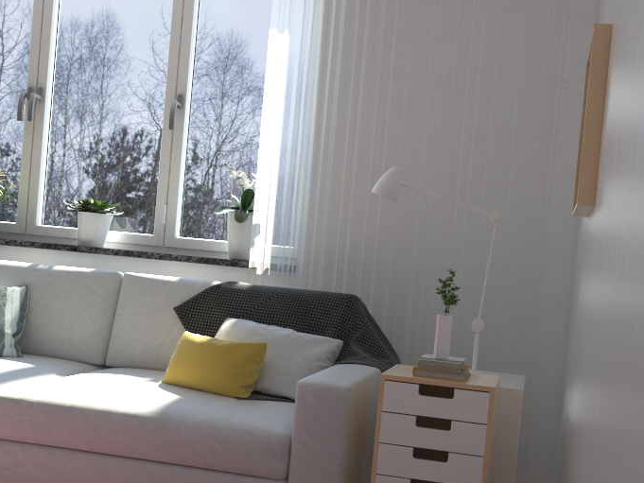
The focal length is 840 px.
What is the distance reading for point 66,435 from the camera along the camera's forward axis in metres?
2.75

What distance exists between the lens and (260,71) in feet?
13.5

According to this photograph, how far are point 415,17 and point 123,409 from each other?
2030 mm

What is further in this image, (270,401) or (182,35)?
(182,35)

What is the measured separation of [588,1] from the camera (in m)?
3.49

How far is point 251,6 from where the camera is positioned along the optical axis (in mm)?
4146

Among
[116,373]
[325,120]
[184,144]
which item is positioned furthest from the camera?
[184,144]

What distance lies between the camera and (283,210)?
3721 mm

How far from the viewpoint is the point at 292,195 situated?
3.69 meters

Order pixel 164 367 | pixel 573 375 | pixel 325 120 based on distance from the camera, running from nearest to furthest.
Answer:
pixel 573 375 → pixel 164 367 → pixel 325 120

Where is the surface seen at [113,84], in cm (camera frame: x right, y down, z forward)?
(-104, -78, 432)

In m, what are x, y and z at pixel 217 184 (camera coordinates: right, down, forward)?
(-0.51, -0.28, 4.15)

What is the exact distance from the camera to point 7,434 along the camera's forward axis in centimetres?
281

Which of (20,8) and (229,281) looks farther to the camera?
(20,8)

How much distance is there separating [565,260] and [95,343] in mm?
2004

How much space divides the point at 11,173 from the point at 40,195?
0.22 metres

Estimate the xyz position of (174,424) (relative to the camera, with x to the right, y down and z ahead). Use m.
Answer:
(-0.47, 0.58, 2.66)

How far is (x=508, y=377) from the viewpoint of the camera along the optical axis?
9.99 feet

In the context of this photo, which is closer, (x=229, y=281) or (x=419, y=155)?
(x=419, y=155)

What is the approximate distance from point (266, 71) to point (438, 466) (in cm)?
202

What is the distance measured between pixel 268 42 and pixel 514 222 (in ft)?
5.02

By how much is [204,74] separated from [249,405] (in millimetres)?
1964

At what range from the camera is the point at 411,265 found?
3552 mm
